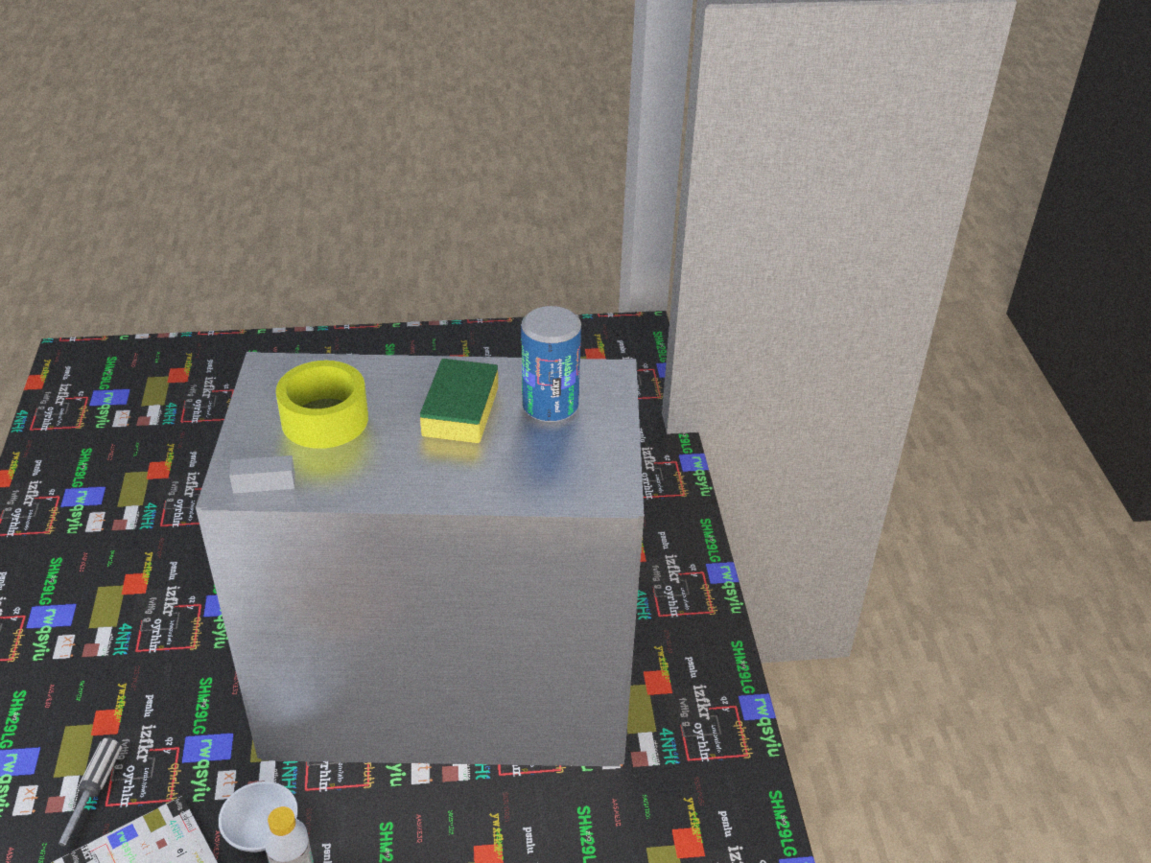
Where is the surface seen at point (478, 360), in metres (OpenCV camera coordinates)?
(-0.119, -0.087, 1.547)

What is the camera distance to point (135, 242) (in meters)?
3.71

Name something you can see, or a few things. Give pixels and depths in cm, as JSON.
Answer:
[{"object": "sponge", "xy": [459, 401], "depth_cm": 143.4}]

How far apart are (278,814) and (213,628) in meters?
0.43

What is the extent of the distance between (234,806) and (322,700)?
17.6 centimetres

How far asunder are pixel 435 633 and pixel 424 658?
49 mm

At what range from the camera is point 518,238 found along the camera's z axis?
12.365 ft

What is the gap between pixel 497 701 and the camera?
155.7cm

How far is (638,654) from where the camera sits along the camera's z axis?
5.859 feet

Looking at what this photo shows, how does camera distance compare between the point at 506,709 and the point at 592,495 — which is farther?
the point at 506,709

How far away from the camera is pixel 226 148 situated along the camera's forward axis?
4.14 metres

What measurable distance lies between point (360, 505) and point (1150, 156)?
2.15 m

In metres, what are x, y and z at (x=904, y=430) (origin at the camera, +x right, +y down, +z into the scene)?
(0.568, -0.002, 2.195)

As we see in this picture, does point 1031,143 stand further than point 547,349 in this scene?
Yes

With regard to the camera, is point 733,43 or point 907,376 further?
point 907,376

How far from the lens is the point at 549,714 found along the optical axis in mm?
1574

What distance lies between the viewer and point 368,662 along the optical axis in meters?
1.51

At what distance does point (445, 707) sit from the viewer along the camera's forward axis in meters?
1.56
